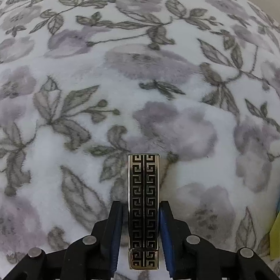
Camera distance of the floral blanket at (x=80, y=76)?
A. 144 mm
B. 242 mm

A

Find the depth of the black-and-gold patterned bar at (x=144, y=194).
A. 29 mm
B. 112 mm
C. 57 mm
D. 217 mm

B

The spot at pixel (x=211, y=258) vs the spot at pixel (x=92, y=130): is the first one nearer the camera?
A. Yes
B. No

A

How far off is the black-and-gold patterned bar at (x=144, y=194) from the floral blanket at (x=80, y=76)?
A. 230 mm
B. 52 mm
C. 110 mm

C

